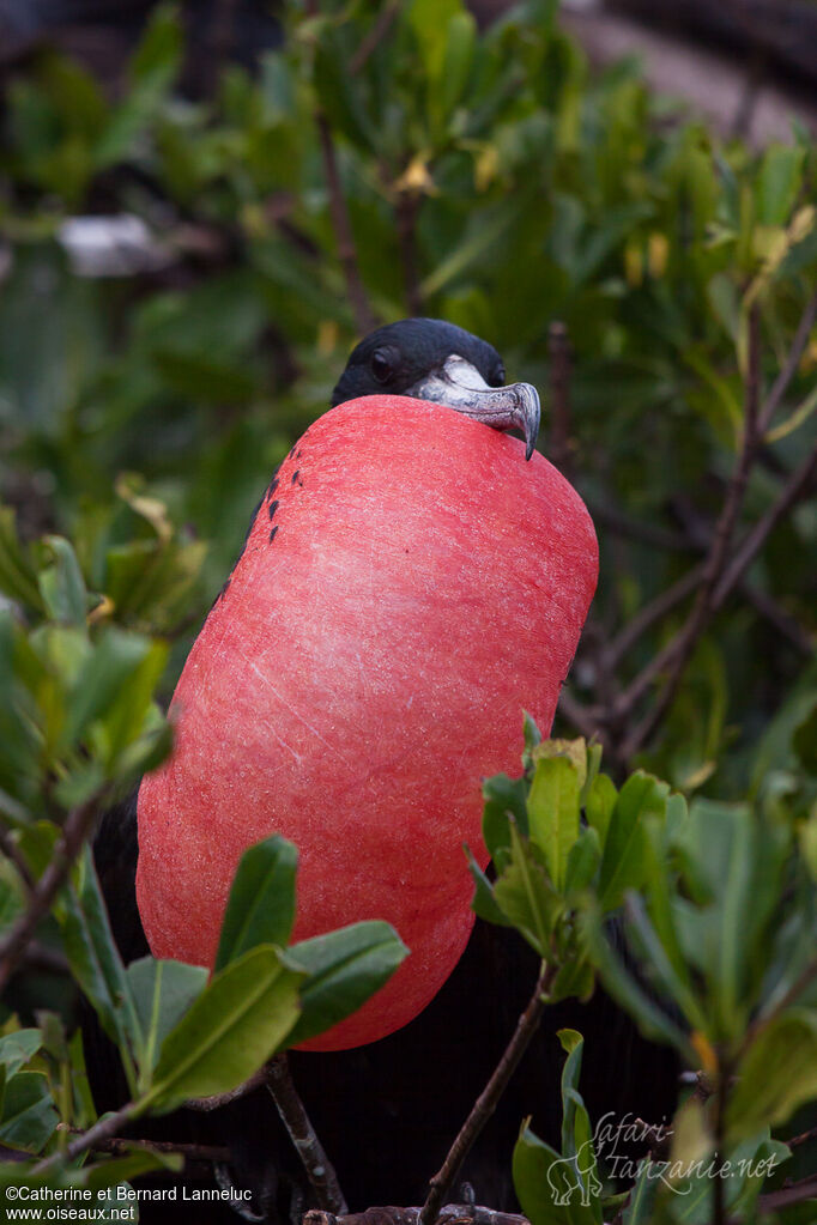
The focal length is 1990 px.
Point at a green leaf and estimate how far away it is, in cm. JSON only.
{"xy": [97, 954], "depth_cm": 66.5}
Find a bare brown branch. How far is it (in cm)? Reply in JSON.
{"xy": [304, 1136], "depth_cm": 76.0}
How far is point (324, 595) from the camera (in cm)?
73.2
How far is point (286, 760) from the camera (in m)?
0.718
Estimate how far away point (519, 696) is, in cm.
74.4
